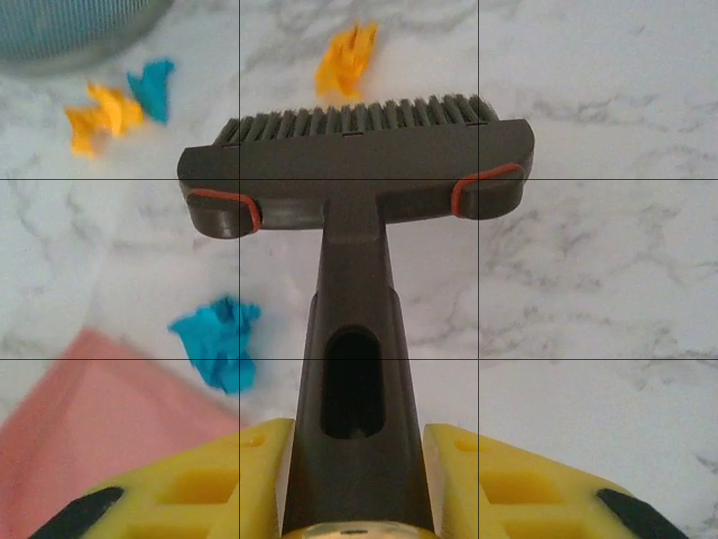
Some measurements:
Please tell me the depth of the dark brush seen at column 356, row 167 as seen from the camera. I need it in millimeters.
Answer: 160mm.
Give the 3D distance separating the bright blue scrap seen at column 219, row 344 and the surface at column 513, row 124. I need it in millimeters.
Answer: 193mm.
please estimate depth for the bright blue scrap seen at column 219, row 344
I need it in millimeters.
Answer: 257mm.
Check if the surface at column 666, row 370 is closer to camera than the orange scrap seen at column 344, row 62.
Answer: Yep.
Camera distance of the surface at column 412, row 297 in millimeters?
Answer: 274mm.
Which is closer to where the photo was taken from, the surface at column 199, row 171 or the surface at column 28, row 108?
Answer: The surface at column 199, row 171.
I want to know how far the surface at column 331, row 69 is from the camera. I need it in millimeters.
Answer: 297mm.
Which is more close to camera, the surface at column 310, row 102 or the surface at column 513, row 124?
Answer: The surface at column 513, row 124.
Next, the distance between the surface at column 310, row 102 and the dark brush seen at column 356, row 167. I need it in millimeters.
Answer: 174mm.
